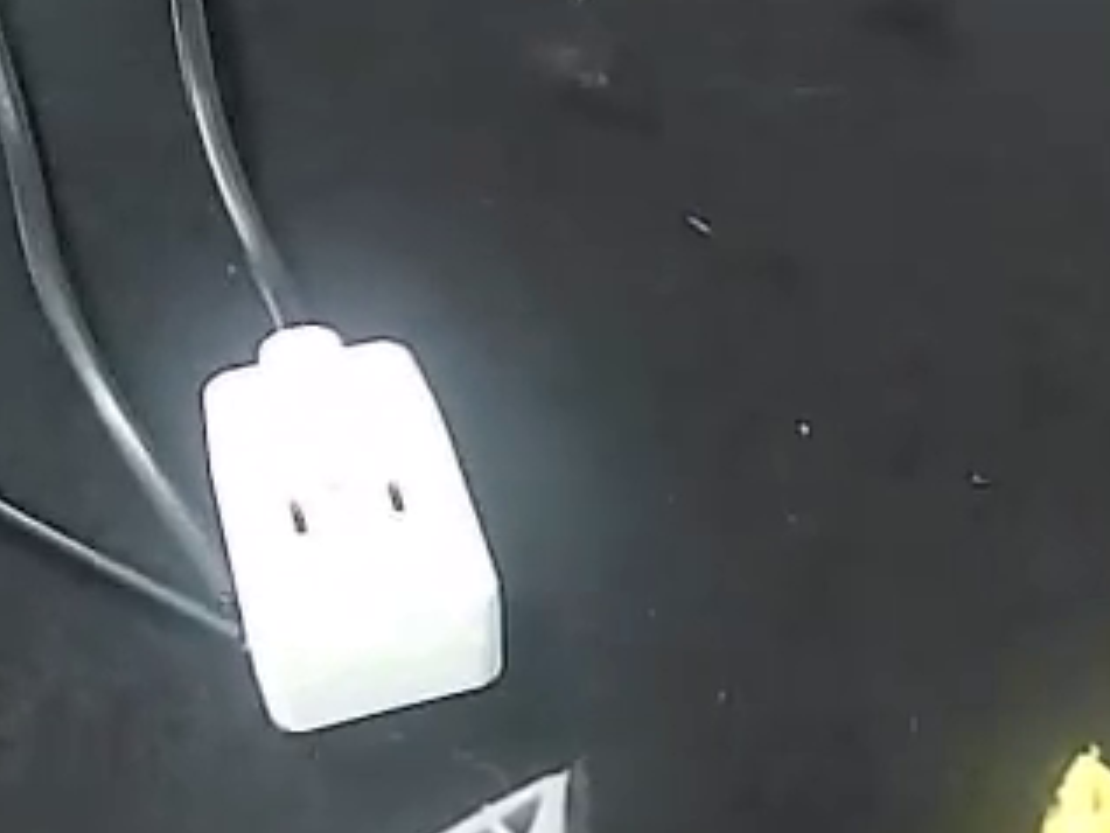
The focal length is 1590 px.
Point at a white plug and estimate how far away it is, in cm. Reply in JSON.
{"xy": [365, 579], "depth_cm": 18.7}
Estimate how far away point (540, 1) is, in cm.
27.0
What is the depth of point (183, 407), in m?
0.220
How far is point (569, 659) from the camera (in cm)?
20.7
